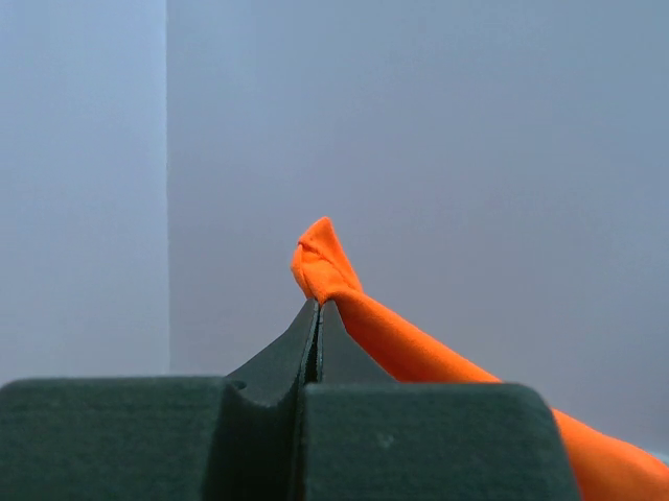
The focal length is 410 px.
When you look at this photo, can you tell me which of the two, the surface at <259, 233> or the surface at <44, 116>, is positioned farther away from the camera that took it?
Answer:
The surface at <259, 233> is farther.
What's the distance to the surface at <109, 290> from the camera position? Round it.
Answer:
Depth: 0.57 m.
Does the surface at <604, 192> lie beyond 0.4 m of the camera?
Answer:
yes
